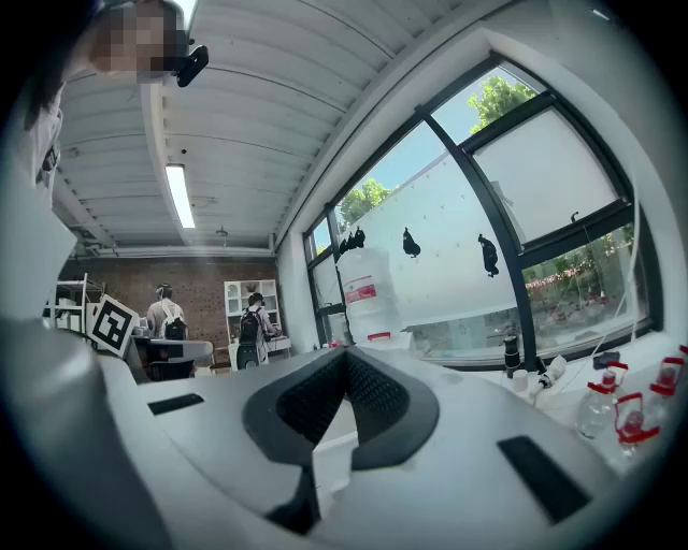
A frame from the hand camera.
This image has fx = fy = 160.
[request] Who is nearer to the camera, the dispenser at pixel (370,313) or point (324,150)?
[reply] For the dispenser at pixel (370,313) versus point (324,150), closer to the camera is the dispenser at pixel (370,313).
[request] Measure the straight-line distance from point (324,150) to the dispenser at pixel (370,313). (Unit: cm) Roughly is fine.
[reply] The actual distance between point (324,150) and the dispenser at pixel (370,313) is close to 193 centimeters.
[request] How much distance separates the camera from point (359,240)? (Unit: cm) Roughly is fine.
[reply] The camera is separated from point (359,240) by 190 centimeters.
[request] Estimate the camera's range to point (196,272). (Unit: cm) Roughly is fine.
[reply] In this image, the depth of point (196,272) is roughly 274 centimeters.
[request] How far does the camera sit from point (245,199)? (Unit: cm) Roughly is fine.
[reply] The estimated depth of point (245,199) from the camera is 228 centimeters.
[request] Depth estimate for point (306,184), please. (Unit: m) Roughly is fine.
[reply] The depth of point (306,184) is 2.07 meters.
